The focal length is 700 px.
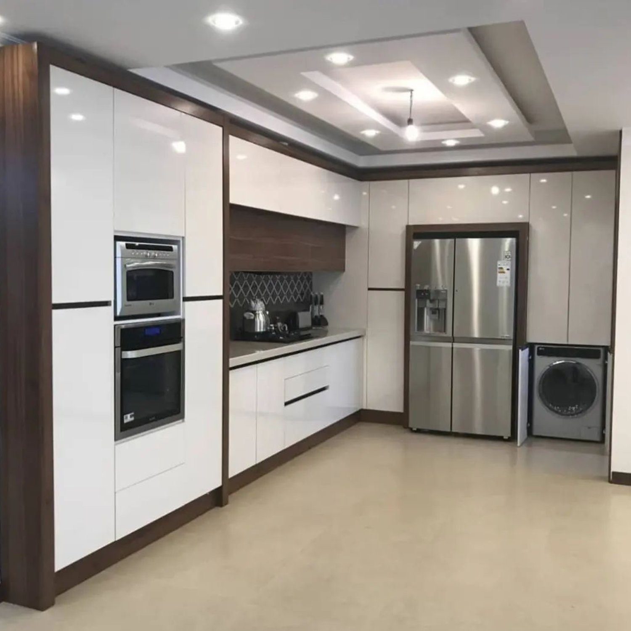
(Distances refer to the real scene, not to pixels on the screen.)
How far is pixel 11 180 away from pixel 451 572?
2.61m

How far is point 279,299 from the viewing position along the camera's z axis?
6012 millimetres

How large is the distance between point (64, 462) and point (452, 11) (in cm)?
233

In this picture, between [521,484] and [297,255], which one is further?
[297,255]

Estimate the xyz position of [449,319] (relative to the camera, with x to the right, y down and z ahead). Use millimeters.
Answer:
(1133, 30, 5949)

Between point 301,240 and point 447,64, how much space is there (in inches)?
91.7

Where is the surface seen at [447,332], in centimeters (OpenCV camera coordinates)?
(113, 14, 598)

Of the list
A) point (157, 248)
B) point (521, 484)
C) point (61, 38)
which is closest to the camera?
point (61, 38)

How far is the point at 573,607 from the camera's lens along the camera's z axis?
9.72 feet

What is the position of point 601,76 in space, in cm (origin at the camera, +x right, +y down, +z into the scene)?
(136, -114, 333)

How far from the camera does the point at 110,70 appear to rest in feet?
10.4

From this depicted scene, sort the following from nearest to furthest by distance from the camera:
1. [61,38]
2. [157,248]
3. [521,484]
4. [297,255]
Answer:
[61,38] → [157,248] → [521,484] → [297,255]

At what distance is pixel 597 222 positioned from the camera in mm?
5680

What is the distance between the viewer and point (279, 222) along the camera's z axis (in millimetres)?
5227

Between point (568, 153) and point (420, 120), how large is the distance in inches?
53.1

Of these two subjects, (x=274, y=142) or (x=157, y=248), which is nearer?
(x=157, y=248)

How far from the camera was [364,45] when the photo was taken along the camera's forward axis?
10.8 ft

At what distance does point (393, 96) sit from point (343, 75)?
59 cm

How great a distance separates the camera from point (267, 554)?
3494 millimetres

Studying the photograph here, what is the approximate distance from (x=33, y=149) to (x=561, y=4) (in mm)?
2043

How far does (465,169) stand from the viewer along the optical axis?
603 cm

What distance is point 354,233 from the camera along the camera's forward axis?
646cm

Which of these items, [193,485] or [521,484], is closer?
[193,485]
